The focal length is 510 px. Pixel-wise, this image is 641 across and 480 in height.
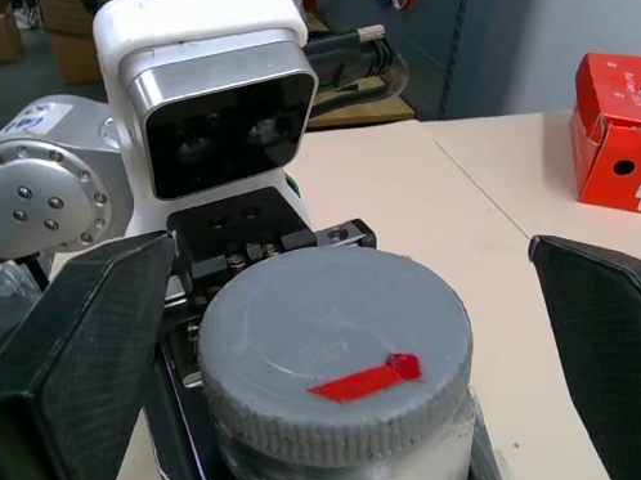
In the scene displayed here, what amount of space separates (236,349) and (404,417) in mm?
28

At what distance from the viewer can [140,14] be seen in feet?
0.356

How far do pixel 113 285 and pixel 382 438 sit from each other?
0.143 ft

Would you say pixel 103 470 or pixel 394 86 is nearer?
pixel 103 470

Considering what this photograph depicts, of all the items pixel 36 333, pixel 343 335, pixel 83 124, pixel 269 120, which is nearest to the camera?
pixel 36 333

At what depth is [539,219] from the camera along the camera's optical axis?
0.520 m

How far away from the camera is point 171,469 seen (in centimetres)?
10.0

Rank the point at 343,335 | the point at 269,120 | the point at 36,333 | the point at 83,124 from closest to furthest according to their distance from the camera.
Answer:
1. the point at 36,333
2. the point at 343,335
3. the point at 269,120
4. the point at 83,124

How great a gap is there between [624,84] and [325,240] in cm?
59.3

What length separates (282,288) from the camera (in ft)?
0.306

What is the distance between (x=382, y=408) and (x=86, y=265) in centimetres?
4.7

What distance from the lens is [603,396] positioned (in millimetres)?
76

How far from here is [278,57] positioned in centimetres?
11.7

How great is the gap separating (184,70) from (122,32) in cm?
1.5

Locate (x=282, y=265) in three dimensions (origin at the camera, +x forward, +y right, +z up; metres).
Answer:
(0.103, -0.007, -0.005)

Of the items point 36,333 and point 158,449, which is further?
point 158,449

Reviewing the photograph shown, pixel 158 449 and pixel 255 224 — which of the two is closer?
pixel 158 449

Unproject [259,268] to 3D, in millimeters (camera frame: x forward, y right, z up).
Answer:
(103, -12, -6)

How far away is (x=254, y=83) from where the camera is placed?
0.113 metres

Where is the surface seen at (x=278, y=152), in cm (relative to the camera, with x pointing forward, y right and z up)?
(14.1, -1.1, 2.4)

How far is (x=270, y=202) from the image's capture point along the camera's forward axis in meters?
0.155

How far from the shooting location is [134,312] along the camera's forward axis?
7.7 centimetres
